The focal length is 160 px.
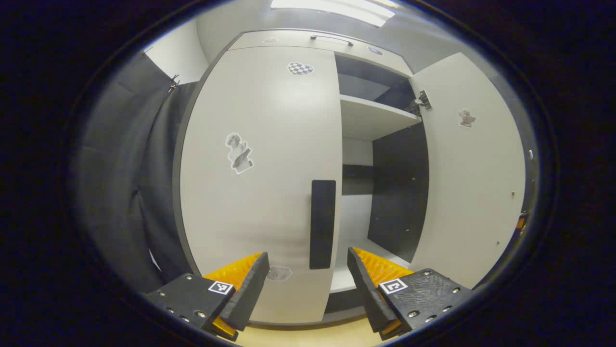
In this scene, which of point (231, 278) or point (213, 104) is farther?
point (213, 104)

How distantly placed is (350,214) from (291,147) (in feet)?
1.319

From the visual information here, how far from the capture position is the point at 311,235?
189 mm

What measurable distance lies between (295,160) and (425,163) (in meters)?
0.312

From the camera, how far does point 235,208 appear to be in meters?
0.205

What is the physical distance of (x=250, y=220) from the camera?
0.685 ft

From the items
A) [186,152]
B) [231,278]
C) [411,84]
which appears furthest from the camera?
[411,84]

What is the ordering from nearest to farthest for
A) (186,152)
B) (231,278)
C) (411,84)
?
(231,278), (186,152), (411,84)

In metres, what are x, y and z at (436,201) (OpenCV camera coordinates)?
(0.290, 0.064, 0.248)

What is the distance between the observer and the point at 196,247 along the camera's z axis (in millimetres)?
188

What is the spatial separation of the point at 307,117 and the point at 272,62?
0.518ft

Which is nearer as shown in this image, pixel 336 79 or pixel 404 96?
pixel 336 79

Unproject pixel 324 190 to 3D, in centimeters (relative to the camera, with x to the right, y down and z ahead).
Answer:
(2.3, 2.1, 19.0)

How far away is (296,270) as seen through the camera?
21.8 cm

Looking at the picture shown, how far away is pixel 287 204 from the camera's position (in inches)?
8.60

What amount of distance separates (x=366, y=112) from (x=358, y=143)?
216mm

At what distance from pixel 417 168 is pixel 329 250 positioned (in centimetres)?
31.7

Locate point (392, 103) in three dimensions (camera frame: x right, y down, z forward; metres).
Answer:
(0.267, -0.255, 0.373)

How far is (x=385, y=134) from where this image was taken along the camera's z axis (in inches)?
16.95

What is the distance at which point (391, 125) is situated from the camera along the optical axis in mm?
360

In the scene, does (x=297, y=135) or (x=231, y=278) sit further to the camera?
(x=297, y=135)

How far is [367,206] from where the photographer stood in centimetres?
53.2

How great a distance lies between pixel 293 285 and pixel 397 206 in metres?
0.375
